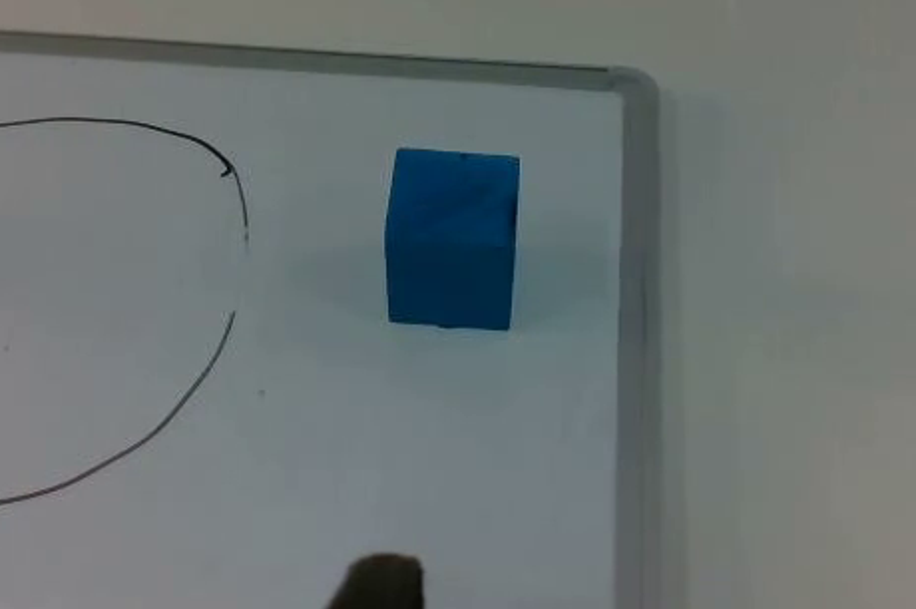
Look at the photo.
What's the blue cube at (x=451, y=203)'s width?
Approx. 4.7cm

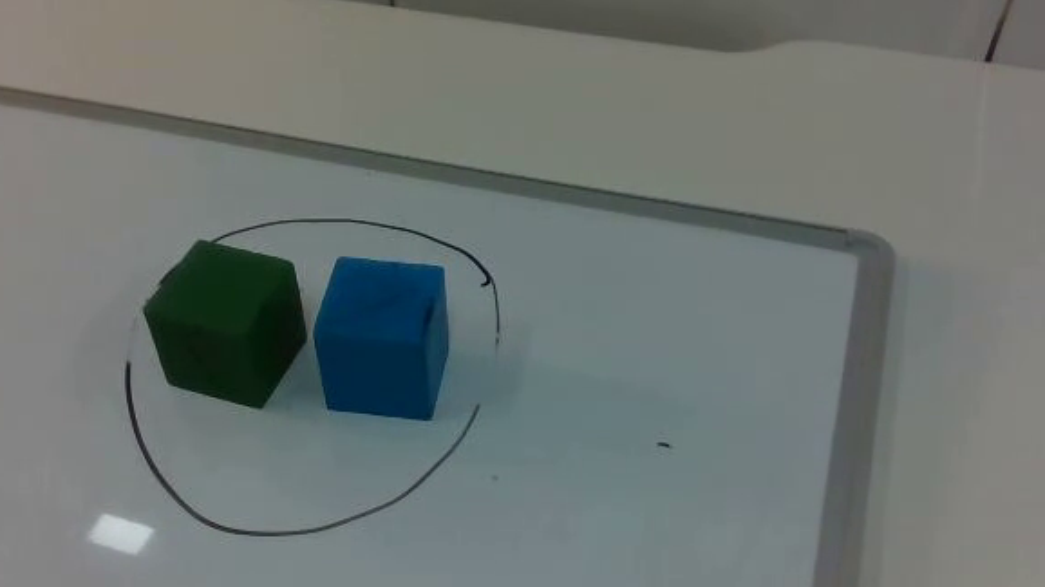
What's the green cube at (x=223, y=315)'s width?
Approx. 7.2cm

